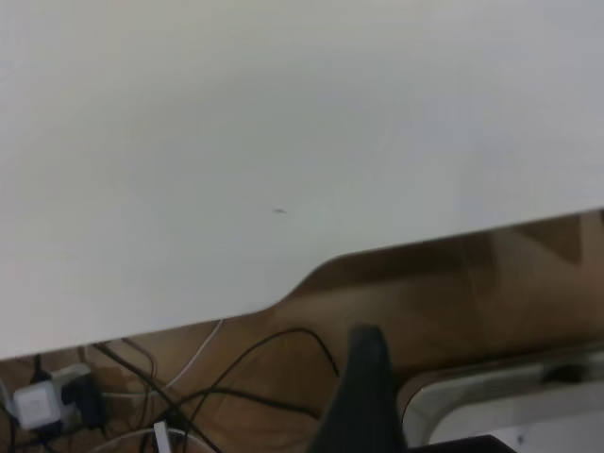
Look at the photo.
Give me the depth of point x=141, y=24. (Unit: mm) Return JSON. -> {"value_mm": 374}
What's the camera depth reading for point x=298, y=236, in mm? Return JSON. -> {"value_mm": 354}
From the camera, how far is point x=192, y=272, in mm? Return JSON. -> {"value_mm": 350}
Give me the range from the camera to point x=145, y=15. (Unit: mm) Return JSON. -> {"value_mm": 375}
Depth estimate for point x=130, y=170, please. (Unit: mm) Return JSON. -> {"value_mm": 360}
At what distance from the camera does point x=113, y=244 appear, in mm? Return JSON. -> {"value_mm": 352}
